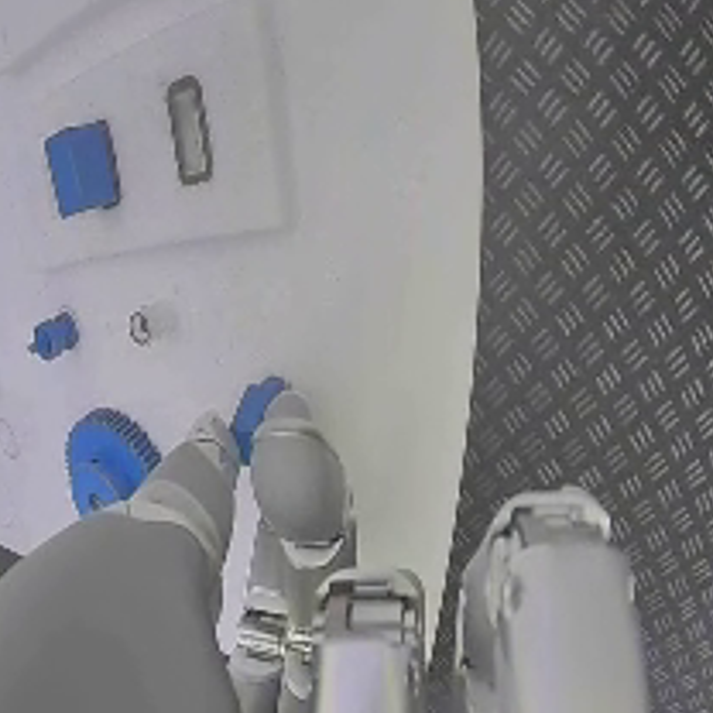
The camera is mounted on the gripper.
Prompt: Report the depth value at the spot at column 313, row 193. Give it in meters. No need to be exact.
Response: About 0.13 meters from the camera.

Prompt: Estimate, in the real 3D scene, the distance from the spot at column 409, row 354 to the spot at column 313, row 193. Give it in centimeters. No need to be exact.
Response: 4 centimeters

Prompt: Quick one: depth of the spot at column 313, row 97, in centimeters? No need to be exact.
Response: Close to 12 centimeters.

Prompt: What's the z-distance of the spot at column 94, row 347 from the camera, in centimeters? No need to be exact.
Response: 17 centimeters from the camera.

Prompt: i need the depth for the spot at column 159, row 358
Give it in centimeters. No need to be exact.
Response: About 16 centimeters from the camera.

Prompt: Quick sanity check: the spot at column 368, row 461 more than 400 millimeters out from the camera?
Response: No.

